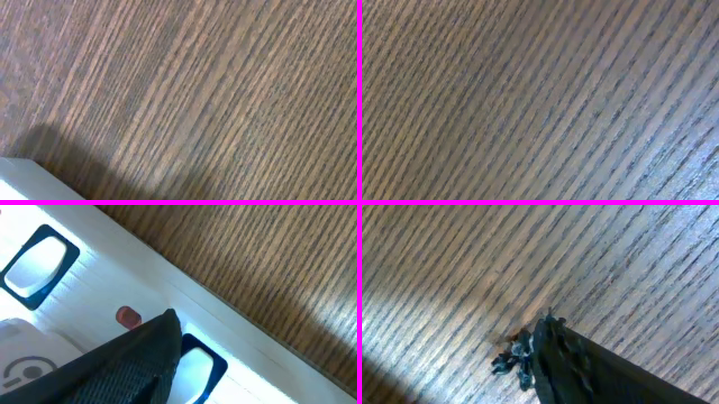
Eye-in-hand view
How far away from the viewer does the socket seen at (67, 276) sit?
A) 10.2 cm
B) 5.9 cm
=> A)
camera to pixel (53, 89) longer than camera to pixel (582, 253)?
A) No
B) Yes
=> B)
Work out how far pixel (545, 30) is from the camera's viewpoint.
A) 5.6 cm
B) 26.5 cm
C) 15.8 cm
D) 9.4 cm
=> D)
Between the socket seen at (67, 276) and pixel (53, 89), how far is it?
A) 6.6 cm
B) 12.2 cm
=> A)
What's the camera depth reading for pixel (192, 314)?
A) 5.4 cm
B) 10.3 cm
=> B)
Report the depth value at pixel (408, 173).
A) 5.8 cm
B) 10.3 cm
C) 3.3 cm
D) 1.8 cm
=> B)
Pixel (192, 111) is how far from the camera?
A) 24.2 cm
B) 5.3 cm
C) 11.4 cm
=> C)
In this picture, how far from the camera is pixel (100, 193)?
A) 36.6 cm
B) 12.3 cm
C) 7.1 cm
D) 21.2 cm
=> B)
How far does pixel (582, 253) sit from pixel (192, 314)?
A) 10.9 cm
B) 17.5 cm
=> A)
